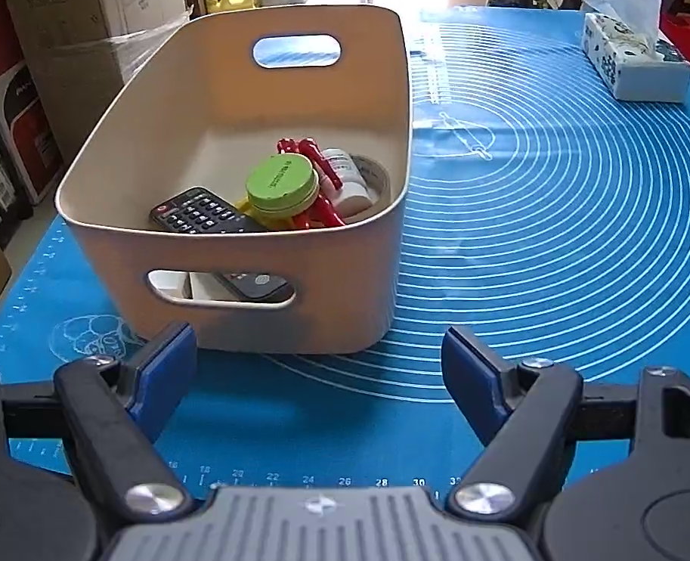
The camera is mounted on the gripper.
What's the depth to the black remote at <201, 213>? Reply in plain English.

Seen from the camera, the black remote at <201, 213> lies at a depth of 392 millimetres.

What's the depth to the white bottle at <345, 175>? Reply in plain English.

Seen from the camera, the white bottle at <345, 175> lies at a depth of 409 millimetres.

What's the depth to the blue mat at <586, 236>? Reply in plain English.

Seen from the camera, the blue mat at <586, 236> lies at a depth of 402 millimetres.

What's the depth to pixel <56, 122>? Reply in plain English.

Seen from the camera, pixel <56, 122> lies at a depth of 1133 millimetres.

